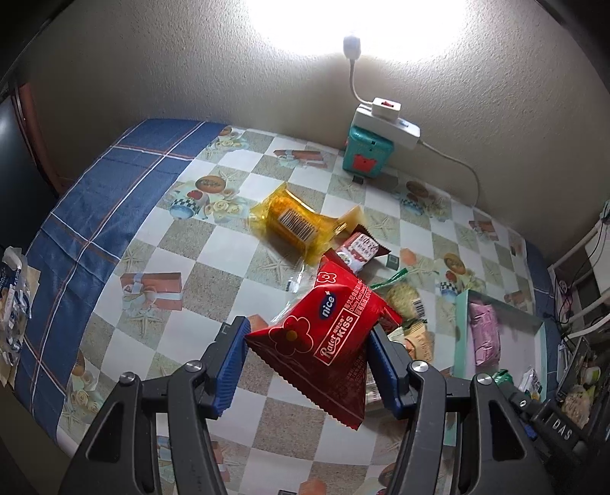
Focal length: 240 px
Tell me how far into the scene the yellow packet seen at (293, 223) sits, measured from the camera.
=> 28.2 centimeters
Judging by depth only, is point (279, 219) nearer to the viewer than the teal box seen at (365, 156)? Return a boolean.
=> true
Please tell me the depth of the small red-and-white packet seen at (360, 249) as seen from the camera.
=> 29.2 centimeters
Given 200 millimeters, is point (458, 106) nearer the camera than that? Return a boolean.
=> false
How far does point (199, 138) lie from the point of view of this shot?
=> 40.1 centimeters
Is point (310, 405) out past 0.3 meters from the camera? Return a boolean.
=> false
